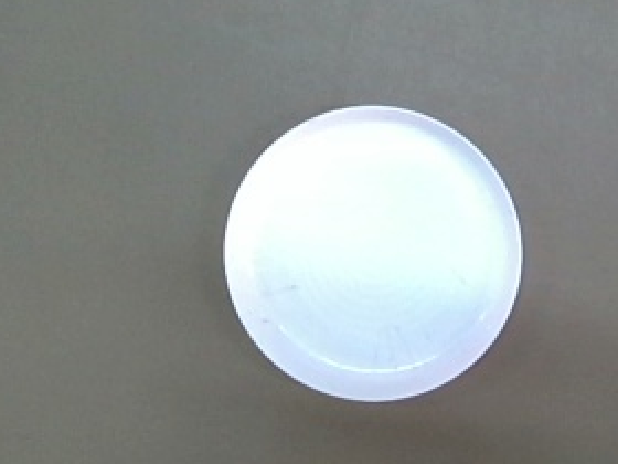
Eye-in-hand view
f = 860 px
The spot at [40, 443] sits 59.8cm from the camera.
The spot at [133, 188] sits 57.2cm from the camera.
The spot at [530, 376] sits 54.3cm from the camera.
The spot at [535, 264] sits 53.5cm from the camera.
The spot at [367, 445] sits 56.4cm from the camera.
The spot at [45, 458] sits 59.8cm from the camera.
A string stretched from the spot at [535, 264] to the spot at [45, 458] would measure 34.6cm.
